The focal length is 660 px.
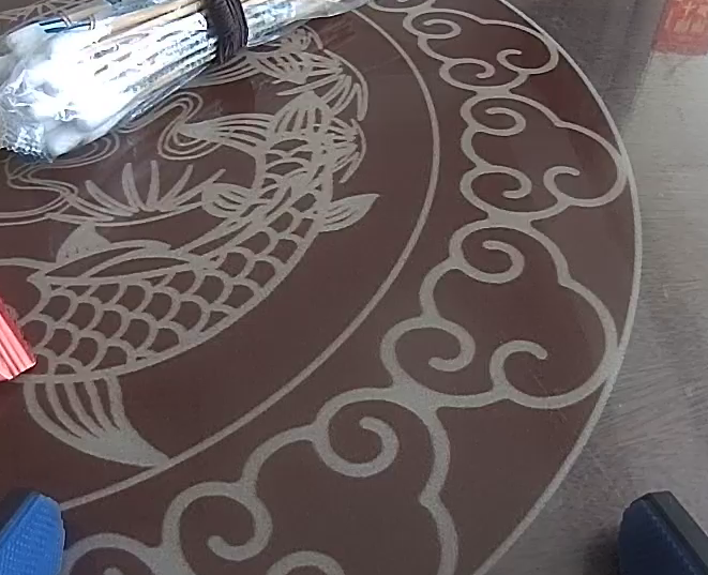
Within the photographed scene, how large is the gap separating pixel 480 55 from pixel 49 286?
0.151 metres

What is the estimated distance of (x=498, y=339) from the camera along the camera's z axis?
5.51 inches

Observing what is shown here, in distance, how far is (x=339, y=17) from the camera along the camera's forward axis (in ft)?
0.724

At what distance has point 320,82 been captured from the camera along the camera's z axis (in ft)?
0.641

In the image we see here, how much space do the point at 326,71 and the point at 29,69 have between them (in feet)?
0.296

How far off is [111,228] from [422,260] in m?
0.077

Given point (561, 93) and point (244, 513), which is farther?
point (561, 93)

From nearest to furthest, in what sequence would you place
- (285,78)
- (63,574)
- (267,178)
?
(63,574) < (267,178) < (285,78)

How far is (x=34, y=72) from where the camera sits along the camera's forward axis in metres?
0.148

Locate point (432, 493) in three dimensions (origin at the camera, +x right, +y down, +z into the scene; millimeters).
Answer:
(15, 38, 119)

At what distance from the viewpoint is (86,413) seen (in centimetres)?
12.7

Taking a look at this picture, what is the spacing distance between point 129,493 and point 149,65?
0.113 meters

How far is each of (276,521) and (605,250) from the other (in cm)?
10.2

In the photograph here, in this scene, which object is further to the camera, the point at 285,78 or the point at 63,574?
the point at 285,78

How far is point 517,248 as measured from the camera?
0.156 m

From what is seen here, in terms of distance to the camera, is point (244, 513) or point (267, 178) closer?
point (244, 513)

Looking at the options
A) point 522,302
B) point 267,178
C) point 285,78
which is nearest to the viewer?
point 522,302

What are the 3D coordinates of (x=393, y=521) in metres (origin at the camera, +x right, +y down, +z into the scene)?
(0.007, 0.043, 0.115)

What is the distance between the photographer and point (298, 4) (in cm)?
19.1

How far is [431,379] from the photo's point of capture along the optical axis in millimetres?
134

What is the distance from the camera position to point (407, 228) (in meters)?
0.159

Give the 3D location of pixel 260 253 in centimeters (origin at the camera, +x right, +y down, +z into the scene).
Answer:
(-2.2, -0.8, 15.3)
